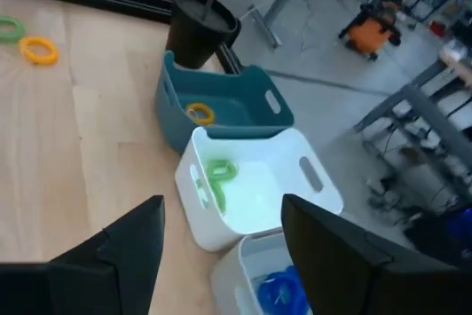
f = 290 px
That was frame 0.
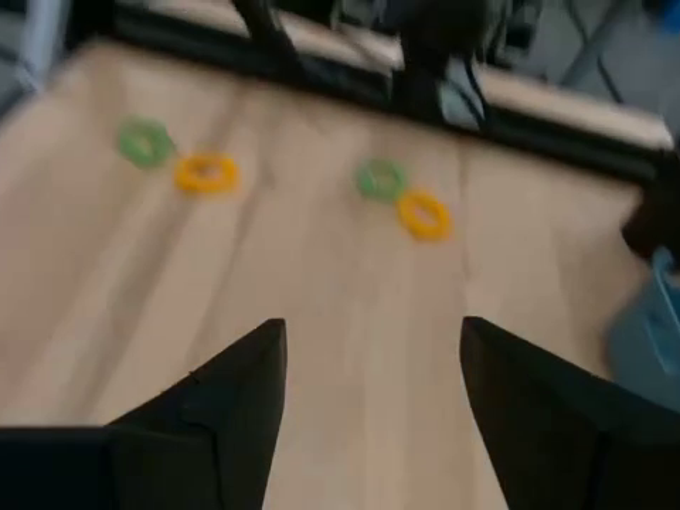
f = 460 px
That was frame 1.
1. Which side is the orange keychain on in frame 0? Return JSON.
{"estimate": "left"}
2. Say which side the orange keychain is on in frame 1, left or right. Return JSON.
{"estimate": "left"}
